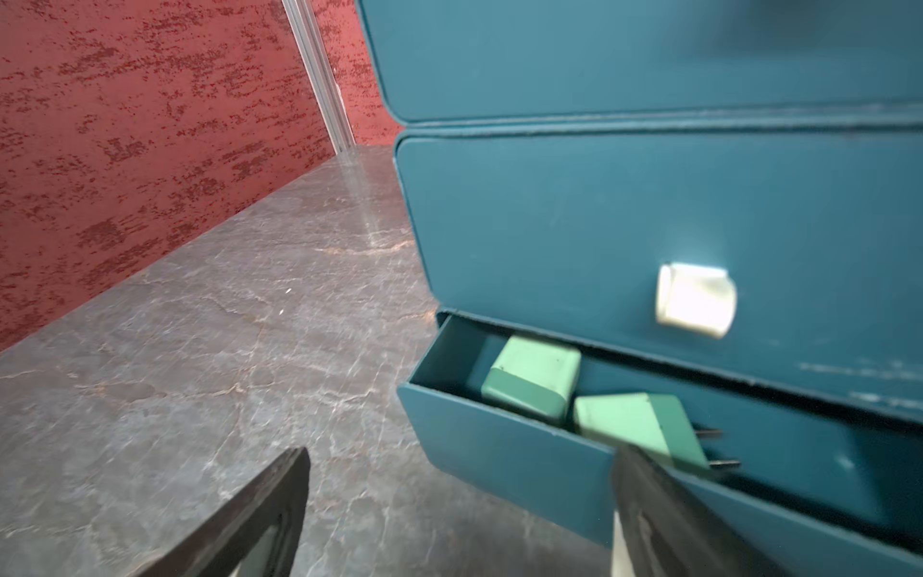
**Question:** Along the gripper's pointing direction, would the mint green rounded-cube plug seen at 530,381 lie beyond a 3.6 cm advance?
**Answer:** yep

**Question:** Checking: how far is the bottom drawer seen at 834,465 from my camera right now?
**Answer:** 14.3 cm

**Question:** How far should you strafe to line up with the mint green rounded-cube plug seen at 530,381?
**Answer:** 3.6 cm right

**Question:** how much to nudge the hand left or right for the bottom drawer seen at 834,465
**Answer:** 16.7 cm right

